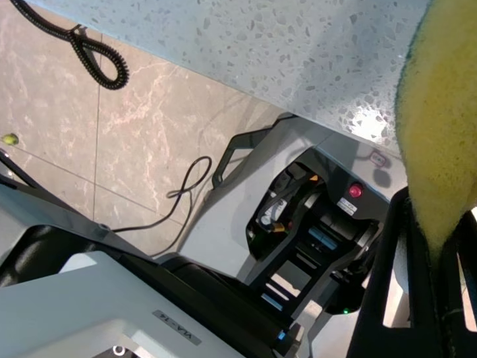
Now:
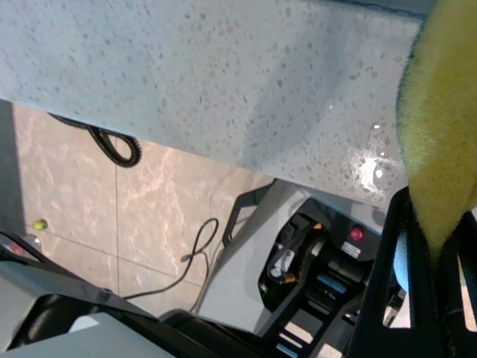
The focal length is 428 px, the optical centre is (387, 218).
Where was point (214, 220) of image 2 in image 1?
[207, 159]
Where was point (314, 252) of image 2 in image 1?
[308, 204]
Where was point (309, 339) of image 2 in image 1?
[295, 292]
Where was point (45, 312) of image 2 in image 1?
[35, 244]
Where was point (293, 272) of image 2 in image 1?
[283, 222]
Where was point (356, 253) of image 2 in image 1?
[352, 210]
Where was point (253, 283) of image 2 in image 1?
[240, 229]
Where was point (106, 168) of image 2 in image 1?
[88, 87]
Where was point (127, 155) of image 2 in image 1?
[112, 76]
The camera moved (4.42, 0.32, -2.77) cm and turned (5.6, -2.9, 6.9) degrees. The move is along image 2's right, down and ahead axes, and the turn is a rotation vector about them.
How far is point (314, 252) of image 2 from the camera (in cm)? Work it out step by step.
Match in image 1: (308, 204)
Lens distortion: small
Without the rotation = (308, 204) rotated by (-5.6, 2.9, -6.9) degrees = (331, 254)
Shift in x = 331 − 314 = 17 px
Pixels from centre = 331 − 387 = -56 px
Depth = (focal length × move right − pixels from centre × move ahead) ÷ shift = (428 × 4.42 − (-56) × (-2.77)) ÷ 17 = (1891.76 − 155.12) ÷ 17 = 1736.64 ÷ 17 = 102.2 cm
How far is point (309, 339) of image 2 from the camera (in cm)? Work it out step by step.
Match in image 1: (295, 292)
Lens distortion: small
Without the rotation = (295, 292) rotated by (-5.6, 2.9, -6.9) degrees = (328, 344)
Shift in x = 328 − 309 = 19 px
Pixels from centre = 328 − 387 = -59 px
Depth = (focal length × move right − pixels from centre × move ahead) ÷ shift = (428 × 4.42 − (-59) × (-2.77)) ÷ 19 = (1891.76 − 163.43) ÷ 19 = 1728.33 ÷ 19 = 91.0 cm
